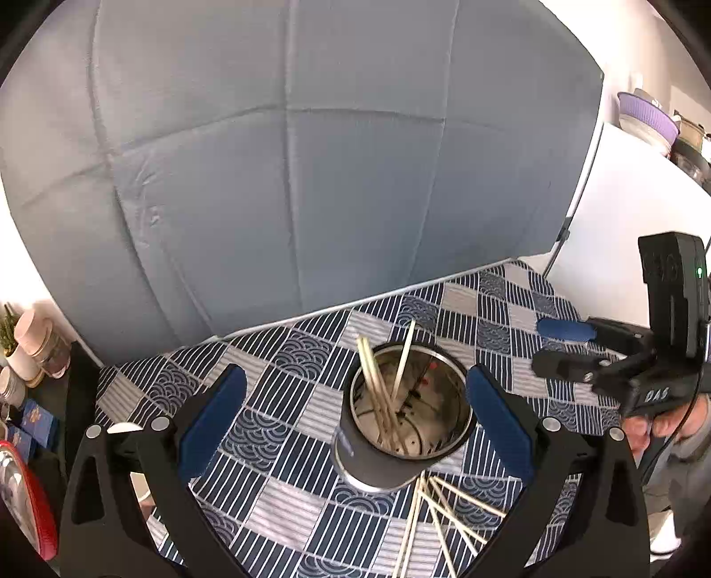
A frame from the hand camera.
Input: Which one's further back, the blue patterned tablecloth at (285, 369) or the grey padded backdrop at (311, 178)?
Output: The blue patterned tablecloth
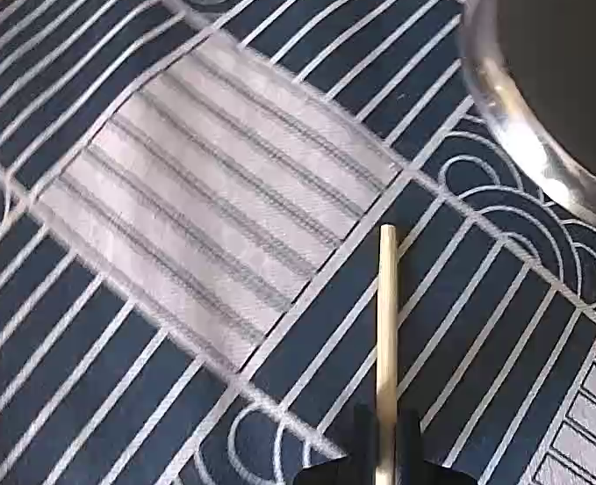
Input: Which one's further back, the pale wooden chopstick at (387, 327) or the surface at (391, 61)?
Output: The surface at (391, 61)
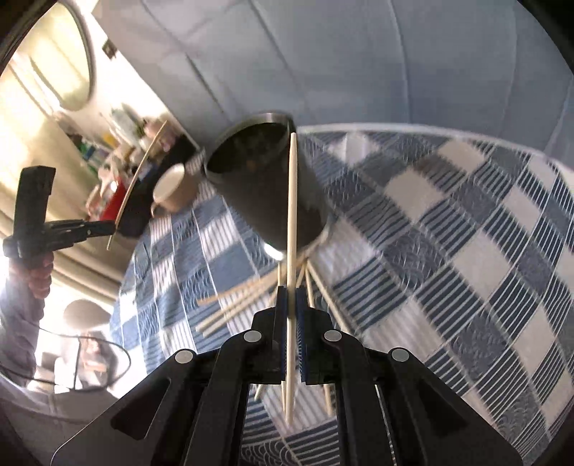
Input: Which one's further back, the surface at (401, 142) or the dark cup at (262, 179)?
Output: The surface at (401, 142)
